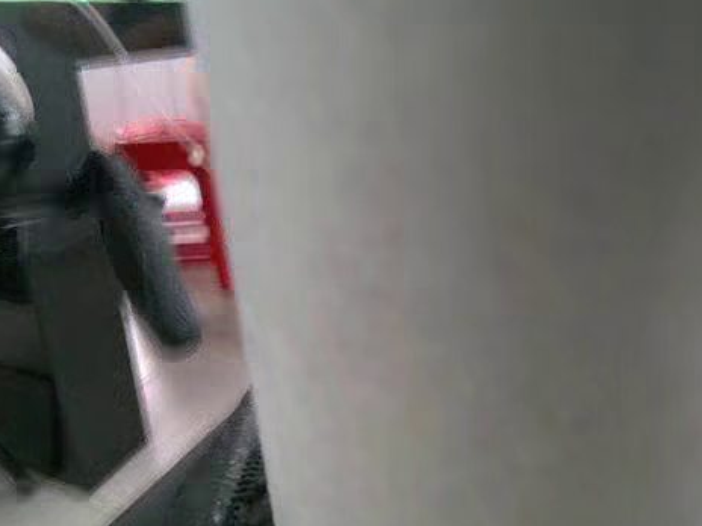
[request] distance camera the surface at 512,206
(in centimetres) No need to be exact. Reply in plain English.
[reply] The surface at 512,206 sits 4 centimetres from the camera.
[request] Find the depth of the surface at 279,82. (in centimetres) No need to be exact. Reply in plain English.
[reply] The camera sees the surface at 279,82 at a depth of 5 centimetres.
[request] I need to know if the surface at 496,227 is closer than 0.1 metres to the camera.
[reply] Yes.
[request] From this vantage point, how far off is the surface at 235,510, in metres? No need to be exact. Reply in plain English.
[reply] In camera coordinates, the surface at 235,510 has a depth of 0.06 metres.
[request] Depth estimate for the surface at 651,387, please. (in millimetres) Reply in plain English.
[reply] In camera coordinates, the surface at 651,387 has a depth of 47 millimetres.
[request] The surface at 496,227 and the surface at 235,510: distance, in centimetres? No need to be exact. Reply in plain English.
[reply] A string stretched from the surface at 496,227 to the surface at 235,510 would measure 4 centimetres.
